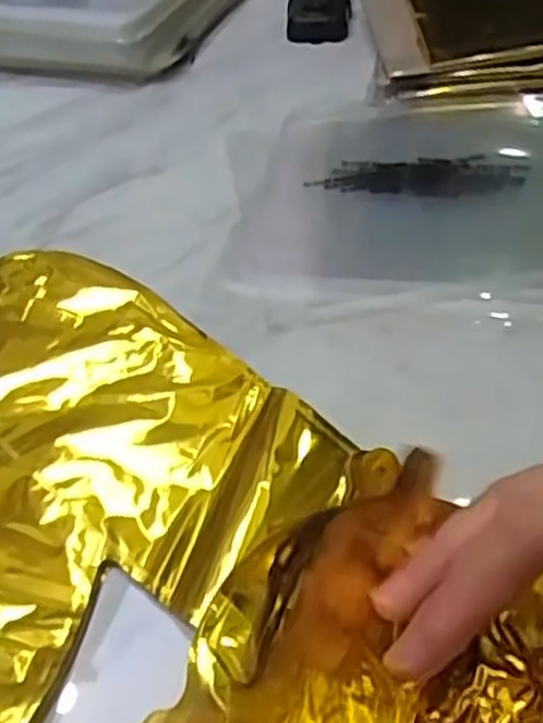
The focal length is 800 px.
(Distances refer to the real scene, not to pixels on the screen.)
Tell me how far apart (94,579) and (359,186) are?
28.4cm

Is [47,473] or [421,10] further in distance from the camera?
[421,10]

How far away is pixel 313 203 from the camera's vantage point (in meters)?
0.481

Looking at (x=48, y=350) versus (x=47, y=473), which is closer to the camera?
(x=47, y=473)

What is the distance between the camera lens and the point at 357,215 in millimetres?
465

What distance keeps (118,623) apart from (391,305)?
200 mm

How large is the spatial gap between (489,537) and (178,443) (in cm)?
15.6

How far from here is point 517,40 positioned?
0.548m

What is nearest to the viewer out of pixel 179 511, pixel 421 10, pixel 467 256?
pixel 179 511

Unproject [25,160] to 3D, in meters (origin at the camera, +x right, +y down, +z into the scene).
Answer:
(-0.167, -0.137, 0.537)

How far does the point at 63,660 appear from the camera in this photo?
0.286 metres

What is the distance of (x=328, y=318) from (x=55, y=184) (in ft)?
0.736

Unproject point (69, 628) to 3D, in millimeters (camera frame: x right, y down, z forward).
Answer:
(-72, 95, 295)

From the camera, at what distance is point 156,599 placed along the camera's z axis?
0.985 ft

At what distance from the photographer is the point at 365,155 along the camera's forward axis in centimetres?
50.5

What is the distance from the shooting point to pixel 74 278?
1.386 ft

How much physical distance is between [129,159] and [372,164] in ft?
0.537

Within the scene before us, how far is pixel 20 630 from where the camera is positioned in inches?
11.63

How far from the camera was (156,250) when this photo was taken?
45.7 cm

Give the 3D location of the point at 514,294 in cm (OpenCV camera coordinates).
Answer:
(12.3, -3.4, 40.4)

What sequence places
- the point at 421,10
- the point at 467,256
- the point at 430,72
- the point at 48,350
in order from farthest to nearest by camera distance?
1. the point at 421,10
2. the point at 430,72
3. the point at 467,256
4. the point at 48,350

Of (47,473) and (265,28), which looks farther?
(265,28)

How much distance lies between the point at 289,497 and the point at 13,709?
118mm
